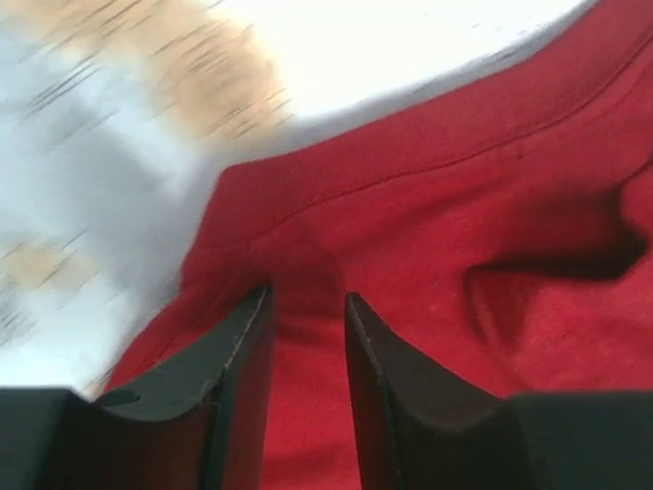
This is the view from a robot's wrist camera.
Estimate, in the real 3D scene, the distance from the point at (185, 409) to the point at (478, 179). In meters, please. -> Straight line: 0.107 m.
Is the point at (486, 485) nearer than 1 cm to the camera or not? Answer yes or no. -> No.
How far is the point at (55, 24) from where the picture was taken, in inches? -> Depth: 4.3 in.
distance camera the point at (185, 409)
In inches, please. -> 2.6 in, roughly.
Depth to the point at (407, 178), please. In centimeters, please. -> It's roughly 14.0 cm from the lens.
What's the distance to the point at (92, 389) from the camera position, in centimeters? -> 15.4 cm or so.
